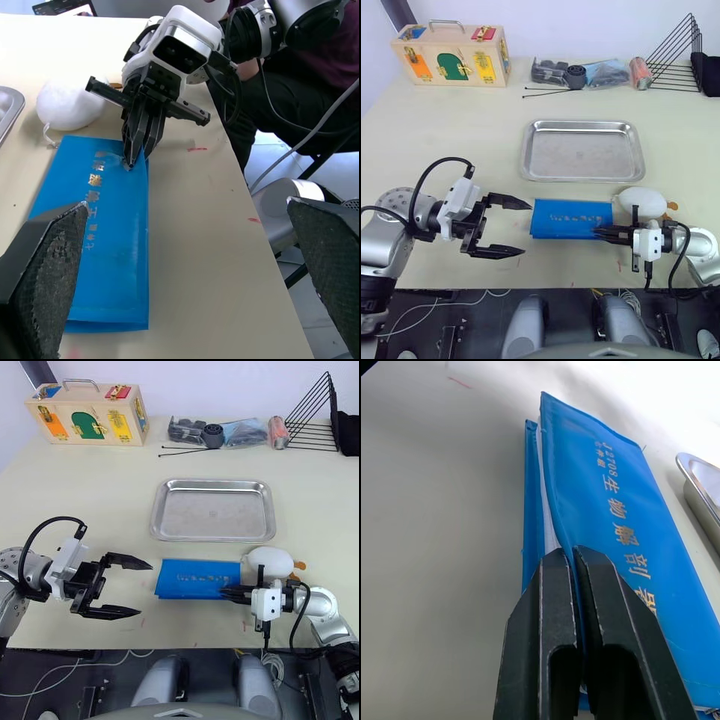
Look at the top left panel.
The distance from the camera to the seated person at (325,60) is 88 cm.
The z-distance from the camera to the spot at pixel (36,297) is 6 cm.
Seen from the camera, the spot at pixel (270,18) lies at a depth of 32 cm.
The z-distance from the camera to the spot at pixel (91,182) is 23 cm.
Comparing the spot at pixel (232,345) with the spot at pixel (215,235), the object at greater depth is the spot at pixel (215,235).
